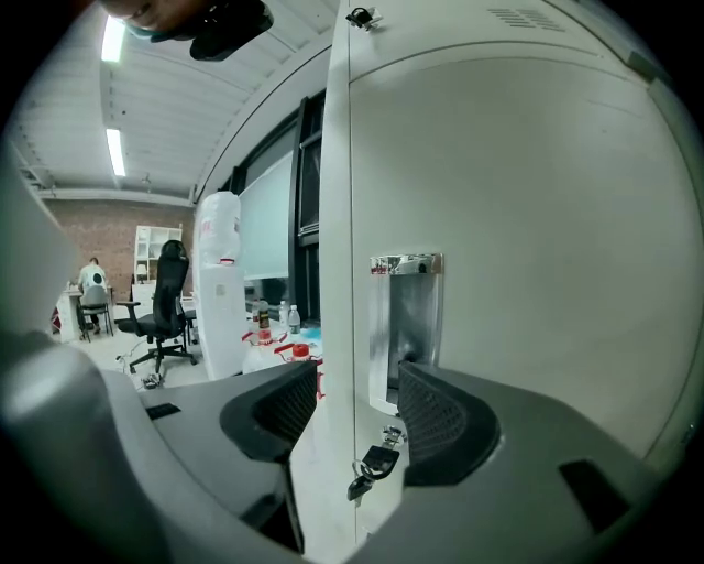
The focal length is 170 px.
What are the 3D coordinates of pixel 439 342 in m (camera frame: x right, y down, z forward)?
(0.047, 0.033, 0.083)

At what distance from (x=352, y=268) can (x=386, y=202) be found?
47mm

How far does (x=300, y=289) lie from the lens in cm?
121.7

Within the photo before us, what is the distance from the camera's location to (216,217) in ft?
2.67

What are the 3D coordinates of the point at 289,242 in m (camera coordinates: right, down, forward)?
(-0.487, -0.287, 1.182)

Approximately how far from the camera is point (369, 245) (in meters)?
0.10

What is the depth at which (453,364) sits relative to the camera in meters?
0.08

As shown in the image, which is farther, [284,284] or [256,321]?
[284,284]

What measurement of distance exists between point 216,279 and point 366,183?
1060mm

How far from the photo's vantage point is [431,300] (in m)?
0.08

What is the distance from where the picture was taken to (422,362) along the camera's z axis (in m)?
0.09

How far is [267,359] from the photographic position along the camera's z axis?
0.61m

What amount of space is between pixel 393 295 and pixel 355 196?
0.07 meters

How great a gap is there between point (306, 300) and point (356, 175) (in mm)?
1236

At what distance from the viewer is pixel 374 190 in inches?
3.88

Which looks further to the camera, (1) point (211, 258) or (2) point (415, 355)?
(1) point (211, 258)

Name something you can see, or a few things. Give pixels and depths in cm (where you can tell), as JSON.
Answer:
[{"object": "small plate", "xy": [406, 266], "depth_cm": 9.0}, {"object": "door", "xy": [528, 277]}]

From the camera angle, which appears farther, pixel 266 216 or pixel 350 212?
pixel 266 216
